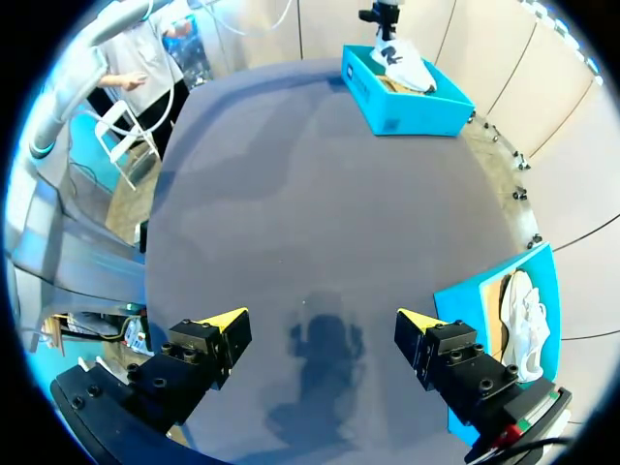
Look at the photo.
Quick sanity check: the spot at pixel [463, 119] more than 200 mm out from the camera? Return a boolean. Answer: True
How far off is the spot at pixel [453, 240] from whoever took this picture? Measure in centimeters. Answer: 38.8 cm.
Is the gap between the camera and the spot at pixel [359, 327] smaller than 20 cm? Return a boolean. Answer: False
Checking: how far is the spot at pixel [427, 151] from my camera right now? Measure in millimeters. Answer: 465 mm.
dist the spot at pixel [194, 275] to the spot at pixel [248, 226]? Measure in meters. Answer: 0.162 m.
